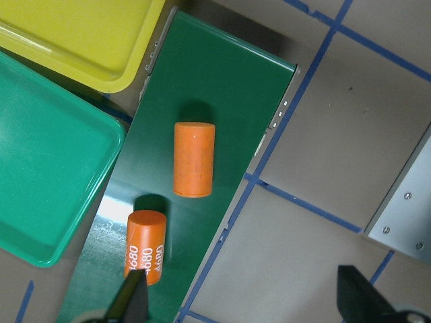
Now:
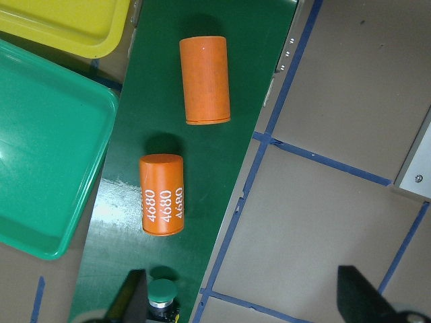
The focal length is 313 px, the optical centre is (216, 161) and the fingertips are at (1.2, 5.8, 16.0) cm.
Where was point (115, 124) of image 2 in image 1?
[120, 157]
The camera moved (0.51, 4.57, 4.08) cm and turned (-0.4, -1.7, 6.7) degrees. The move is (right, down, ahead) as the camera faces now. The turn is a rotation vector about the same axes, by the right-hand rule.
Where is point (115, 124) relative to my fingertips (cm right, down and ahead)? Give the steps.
In image 1: (120, 157)
Lens distortion: small
Without the rotation = (120, 157) rotated by (0.4, 1.7, -6.7) degrees = (130, 165)
Parallax in y = 165 - 124 = 41 px
Pixels from centre = 165 - 161 = 4 px
Depth = (focal length × move down - pixels from centre × move ahead) / parallax = (313 × 4.57 - 4 × 4.08) / 41 = (1430.41 - 16.32) / 41 = 1414.09 / 41 = 34.5 cm
Right of the camera = (x - centre x) × depth / focal length = (115 - 216) × 34.5 / 313 = -11.1 cm
Down from the camera = (y - centre y) × depth / focal length = (124 - 161) × 34.5 / 313 = -4.1 cm
Offset = (right, down, depth) - fingertips = (-11.1, -4.1, 34.5) - (1.2, 5.8, 16.0) = (-12.3, -9.9, 18.5) cm
Would closing now pinch that exact spot? no
